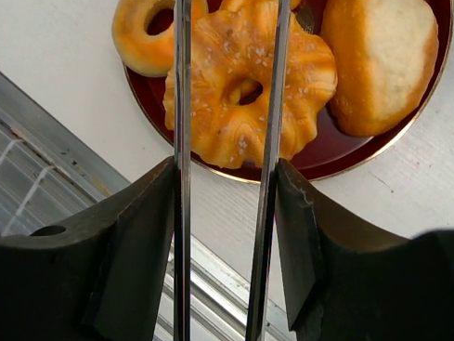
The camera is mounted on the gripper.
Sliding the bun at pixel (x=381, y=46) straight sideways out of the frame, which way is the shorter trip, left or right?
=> right
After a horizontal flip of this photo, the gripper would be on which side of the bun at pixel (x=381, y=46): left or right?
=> right
